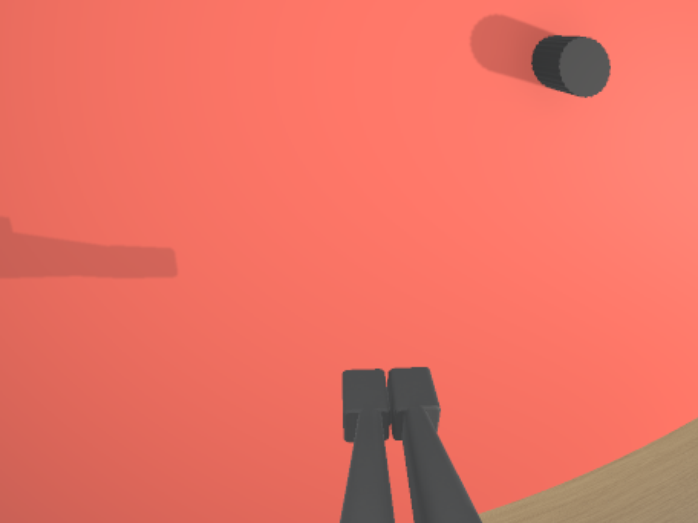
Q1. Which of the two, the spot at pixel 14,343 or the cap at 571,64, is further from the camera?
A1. the spot at pixel 14,343

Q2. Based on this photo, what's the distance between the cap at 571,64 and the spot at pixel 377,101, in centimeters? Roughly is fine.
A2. 6cm

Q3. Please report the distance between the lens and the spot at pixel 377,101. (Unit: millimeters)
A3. 133mm

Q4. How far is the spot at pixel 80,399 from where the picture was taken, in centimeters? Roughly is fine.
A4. 18cm

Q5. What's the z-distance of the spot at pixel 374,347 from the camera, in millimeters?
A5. 174mm

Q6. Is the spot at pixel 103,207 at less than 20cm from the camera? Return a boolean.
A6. true

